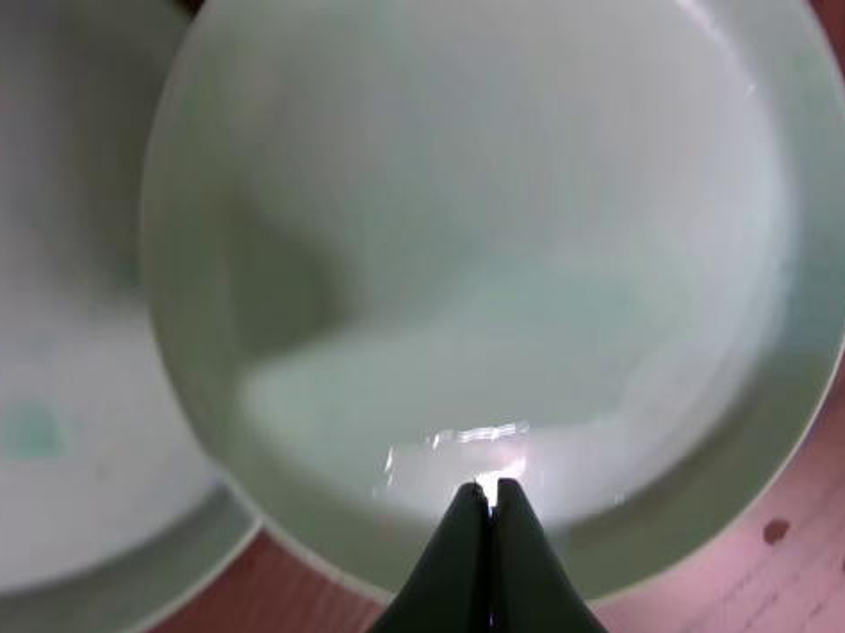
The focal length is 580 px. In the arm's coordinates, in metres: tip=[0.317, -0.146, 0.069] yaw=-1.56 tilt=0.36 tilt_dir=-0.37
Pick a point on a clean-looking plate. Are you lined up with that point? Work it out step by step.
Clean-looking plate: at (505, 213)
Spot straight below the gripper: (445, 415)
Offset right in the image ≈ 0.017 m
Offset up in the image ≈ 0.058 m
Image right, in the arm's axes = (cos(yaw), sin(yaw)) = (cos(-1.56), sin(-1.56)) = (0.011, -1.000)
Image up, in the arm's axes = (-sin(yaw), cos(yaw)) = (1.000, 0.011)
Move = offset right × image right + offset up × image up = 0.017 × (0.011, -1.000) + 0.058 × (1.000, 0.011) = (0.058, -0.016) m
Goal = tip + move = (0.317, -0.146) + (0.058, -0.016) = (0.375, -0.162) m
Distance to move = √(0.058² + (-0.016)²) = 0.060 m
Lined up (within 0.02 m)? 0.060 ≥ 0.02, so no
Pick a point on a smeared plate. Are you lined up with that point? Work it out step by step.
Smeared plate: at (24, 357)
Spot straight below the gripper: (445, 415)
Offset right in the image ≈ -0.111 m
Offset up in the image ≈ 0.019 m
Image right, in the arm's axes = (cos(yaw), sin(yaw)) = (cos(-1.56), sin(-1.56)) = (0.011, -1.000)
Image up, in the arm's axes = (-sin(yaw), cos(yaw)) = (1.000, 0.011)
Move = offset right × image right + offset up × image up = -0.111 × (0.011, -1.000) + 0.019 × (1.000, 0.011) = (0.018, 0.111) m
Goal = tip + move = (0.317, -0.146) + (0.018, 0.111) = (0.335, -0.035) m
Distance to move = √(0.018² + 0.111²) = 0.112 m
Lined up (within 0.02 m)? 0.112 ≥ 0.02, so no
